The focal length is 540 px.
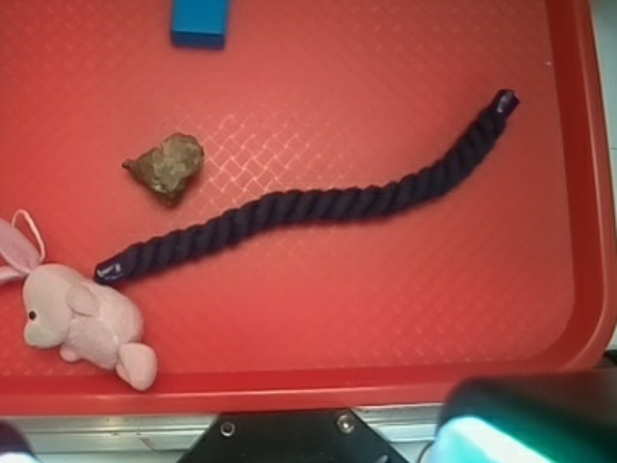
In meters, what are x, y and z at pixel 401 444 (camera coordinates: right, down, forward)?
(0.052, 0.116, 0.290)

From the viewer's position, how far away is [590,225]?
31.0 centimetres

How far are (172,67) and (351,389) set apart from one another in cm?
20.2

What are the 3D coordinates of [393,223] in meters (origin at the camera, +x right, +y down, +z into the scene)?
(0.047, -0.005, 0.305)

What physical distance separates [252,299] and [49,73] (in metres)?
0.17

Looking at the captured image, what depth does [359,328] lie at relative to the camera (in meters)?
0.30

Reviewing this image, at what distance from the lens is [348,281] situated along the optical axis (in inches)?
11.73

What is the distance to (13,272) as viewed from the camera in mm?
272

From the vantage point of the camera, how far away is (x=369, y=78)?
31.4cm

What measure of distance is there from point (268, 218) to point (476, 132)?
0.12 meters

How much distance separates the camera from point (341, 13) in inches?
12.51

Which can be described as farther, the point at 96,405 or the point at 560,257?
the point at 560,257

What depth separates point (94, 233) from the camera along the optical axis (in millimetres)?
284

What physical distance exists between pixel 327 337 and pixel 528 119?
0.17 metres

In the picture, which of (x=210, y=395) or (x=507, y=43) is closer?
(x=210, y=395)

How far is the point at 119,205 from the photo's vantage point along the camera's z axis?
28.8cm

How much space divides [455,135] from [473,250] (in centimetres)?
6.6

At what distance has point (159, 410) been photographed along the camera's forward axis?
26.7 centimetres

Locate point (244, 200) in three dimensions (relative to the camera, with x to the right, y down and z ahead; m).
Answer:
(-0.035, -0.017, 0.296)

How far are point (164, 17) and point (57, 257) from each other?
0.491ft
